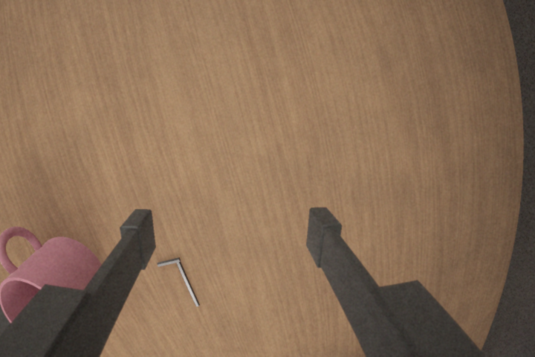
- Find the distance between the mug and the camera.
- about 21.3 centimeters
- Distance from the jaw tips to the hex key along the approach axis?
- about 13.4 centimeters
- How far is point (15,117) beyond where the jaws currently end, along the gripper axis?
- about 13.4 centimeters
